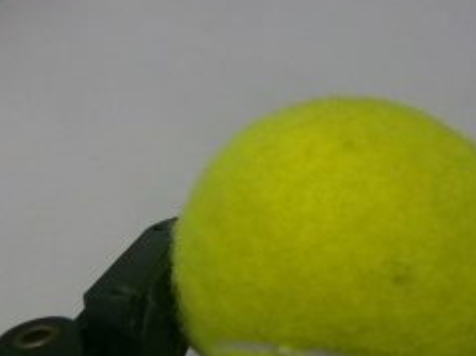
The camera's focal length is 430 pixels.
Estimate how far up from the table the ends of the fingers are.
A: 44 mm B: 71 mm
B
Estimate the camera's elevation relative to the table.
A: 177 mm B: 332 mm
A
